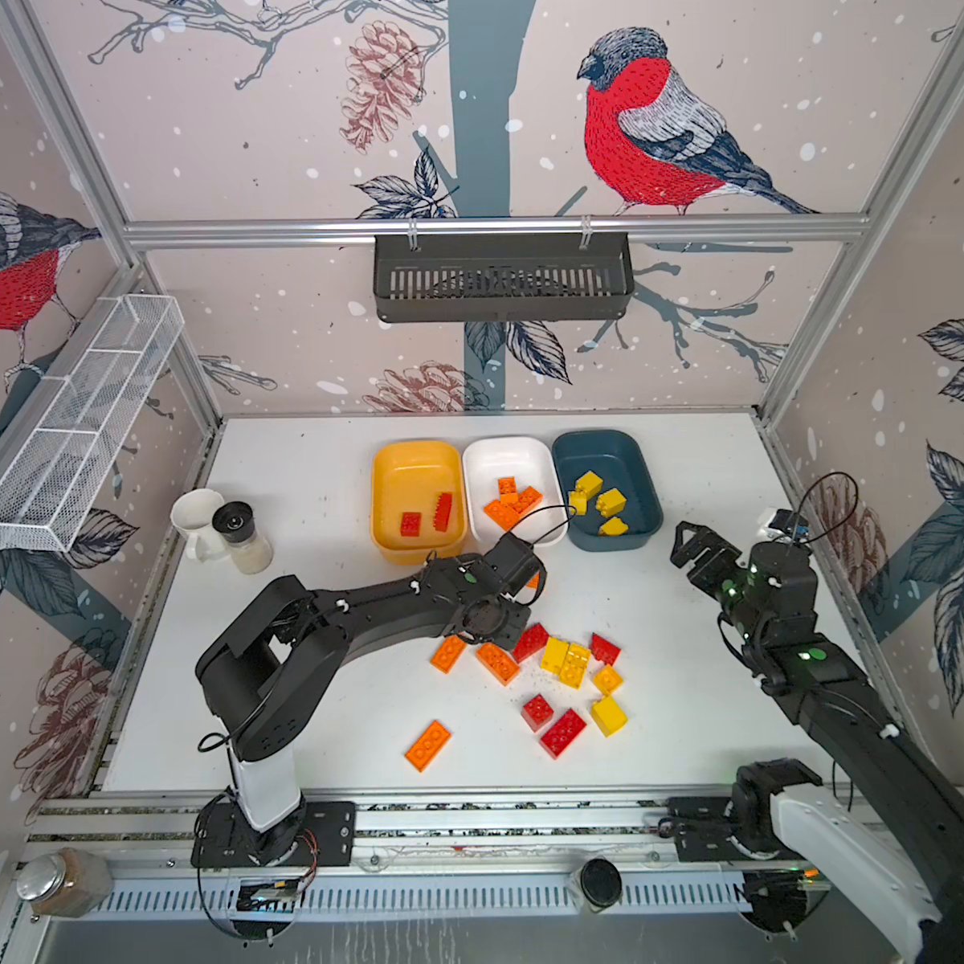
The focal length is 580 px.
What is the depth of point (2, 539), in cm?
66.3
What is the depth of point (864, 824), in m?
0.76
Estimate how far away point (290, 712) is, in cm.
46.3
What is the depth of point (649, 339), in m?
1.15
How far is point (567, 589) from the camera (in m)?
0.98
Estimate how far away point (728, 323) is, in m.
1.12
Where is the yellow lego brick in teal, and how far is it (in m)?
(590, 484), 1.075 m
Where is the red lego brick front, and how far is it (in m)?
(561, 737), 0.816 m
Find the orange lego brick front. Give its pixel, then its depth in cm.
(429, 741), 81.5 cm
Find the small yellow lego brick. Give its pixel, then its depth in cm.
(609, 680), 87.2 cm
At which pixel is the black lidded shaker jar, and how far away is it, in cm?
(235, 520), 93.0 cm
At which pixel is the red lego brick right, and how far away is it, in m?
(605, 651), 0.882 m
